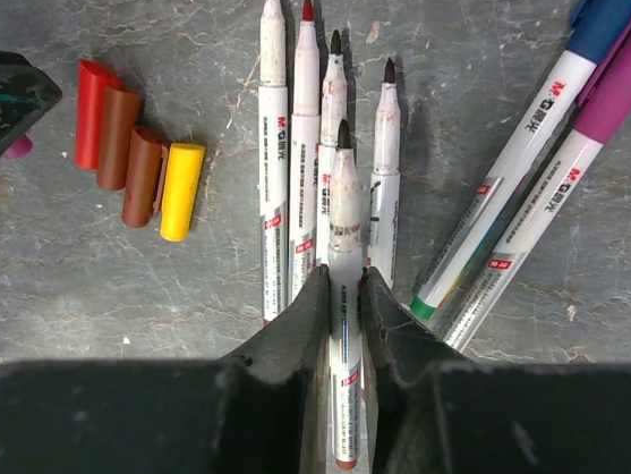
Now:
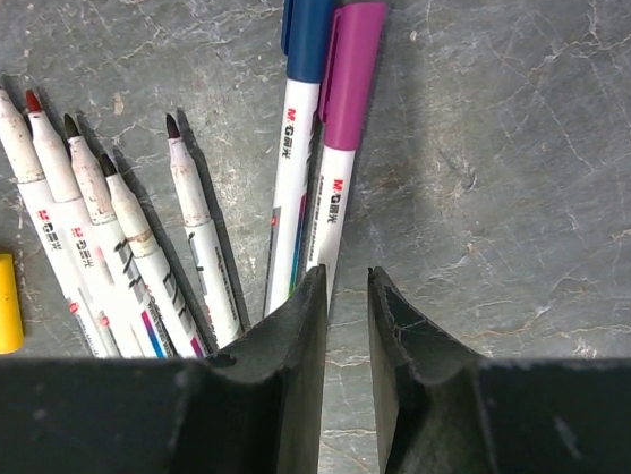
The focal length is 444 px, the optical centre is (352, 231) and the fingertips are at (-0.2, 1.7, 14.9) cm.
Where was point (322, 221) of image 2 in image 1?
[539, 206]
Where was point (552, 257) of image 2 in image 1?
out of view
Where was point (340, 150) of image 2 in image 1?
[594, 140]
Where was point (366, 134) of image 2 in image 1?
[616, 131]
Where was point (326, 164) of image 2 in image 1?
[569, 151]
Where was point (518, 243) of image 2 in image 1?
out of view
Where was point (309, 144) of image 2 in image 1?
[557, 125]
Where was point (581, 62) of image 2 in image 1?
out of view
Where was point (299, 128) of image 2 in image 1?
[558, 105]
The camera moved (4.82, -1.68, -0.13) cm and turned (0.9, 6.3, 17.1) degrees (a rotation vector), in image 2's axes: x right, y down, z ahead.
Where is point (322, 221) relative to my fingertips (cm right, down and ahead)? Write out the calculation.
Same point in image 1: (539, 206)
Lens distortion: small
With the camera's turn undone = (539, 206) rotated by (-0.9, -6.3, -17.1) degrees = (471, 169)
Shift in x = 471 - 322 = 149 px
Pixels from centre = 471 - 352 = 119 px
Depth = (focal length · move right - pixels from centre · move ahead) / shift = (444 · 4.82 - 119 · (-0.13)) / 149 = (2140.08 - (-15.47)) / 149 = 2155.55 / 149 = 14.5 cm
Right of the camera = (x - centre x) · depth / focal length = (322 - 352) · 14.5 / 444 = -1.0 cm
Down from the camera = (y - centre y) · depth / focal length = (221 - 231) · 14.5 / 444 = -0.3 cm
From the fingertips = (right, down, depth) - fingertips = (-1.0, -0.3, 14.5) - (-0.2, 1.7, 14.9) = (-0.8, -2.0, -0.4) cm
Would the fingertips close on that exact spot? maybe
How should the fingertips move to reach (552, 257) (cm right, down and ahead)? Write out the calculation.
Same point in image 1: out of view, so can't triangulate
Estimated depth ≈ 15.7 cm
Right of the camera = (x - centre x) · depth / focal length = (552 - 352) · 15.7 / 444 = 7.1 cm
Down from the camera = (y - centre y) · depth / focal length = (257 - 231) · 15.7 / 444 = 0.9 cm
From the fingertips = (right, down, depth) - fingertips = (7.1, 0.9, 15.7) - (-0.2, 1.7, 14.9) = (7.3, -0.8, 0.8) cm
Would the fingertips close on that exact spot? no
